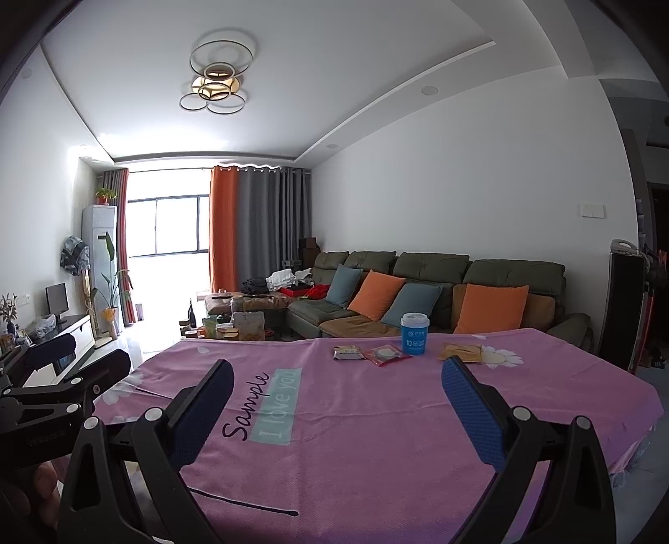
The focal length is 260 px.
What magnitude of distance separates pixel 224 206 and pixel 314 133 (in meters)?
1.721

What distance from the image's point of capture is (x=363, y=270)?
8.104 ft

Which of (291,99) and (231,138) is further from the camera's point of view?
(231,138)

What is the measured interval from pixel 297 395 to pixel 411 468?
0.198 meters

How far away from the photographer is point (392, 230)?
256.2 cm

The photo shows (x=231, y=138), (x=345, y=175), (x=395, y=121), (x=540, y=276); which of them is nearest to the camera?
(x=540, y=276)

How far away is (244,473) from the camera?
0.189 m

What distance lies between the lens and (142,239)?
3252mm

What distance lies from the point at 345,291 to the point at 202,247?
2.722 m

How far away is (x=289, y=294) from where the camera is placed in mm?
2864

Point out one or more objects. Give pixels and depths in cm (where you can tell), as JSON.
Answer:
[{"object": "red wrapper", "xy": [385, 354], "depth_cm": 49.0}, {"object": "silver-brown wrapper", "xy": [348, 352], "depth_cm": 48.3}, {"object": "blue paper cup", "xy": [414, 333], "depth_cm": 48.8}, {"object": "yellow wrapper", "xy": [459, 351]}]

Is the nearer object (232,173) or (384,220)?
(384,220)

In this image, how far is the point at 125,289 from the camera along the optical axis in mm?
2740

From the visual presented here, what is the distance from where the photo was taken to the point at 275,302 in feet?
8.597

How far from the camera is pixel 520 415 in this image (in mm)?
60

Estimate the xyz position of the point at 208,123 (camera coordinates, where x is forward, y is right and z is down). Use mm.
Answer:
(2143, -1435, -1852)

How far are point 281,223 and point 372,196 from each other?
5.710ft

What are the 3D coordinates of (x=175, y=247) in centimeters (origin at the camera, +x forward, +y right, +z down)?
(355.1, -263.4, -69.2)
